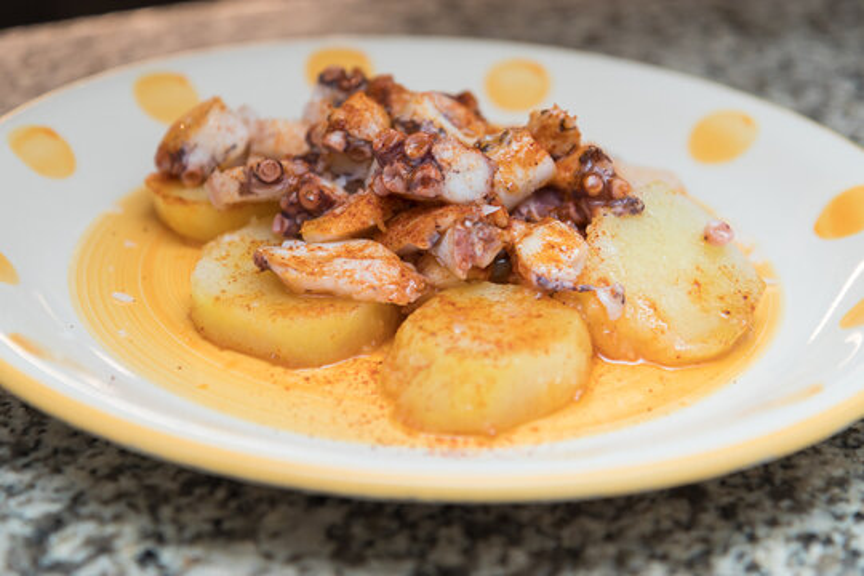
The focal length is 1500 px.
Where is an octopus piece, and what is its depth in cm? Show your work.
Pixel: (343, 271)
Endpoints: (255, 256), (426, 284)
Apparent span = √((426 − 255)² + (284 − 256)²) = 173 px
Real span ≈ 4.5 cm
Depth = focal length × real span ÷ apparent span = 1500 × 4.5 ÷ 173 = 39.0 cm
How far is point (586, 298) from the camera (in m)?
0.392
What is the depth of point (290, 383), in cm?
38.4
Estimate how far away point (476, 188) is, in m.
0.398
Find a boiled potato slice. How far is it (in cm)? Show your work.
Pixel: (485, 360)
Endpoints: (381, 380), (589, 340)
Apparent span = √((589 − 381)² + (380 − 340)²) = 212 px
Real span ≈ 5.2 cm
Depth = focal length × real span ÷ apparent span = 1500 × 5.2 ÷ 212 = 36.8 cm
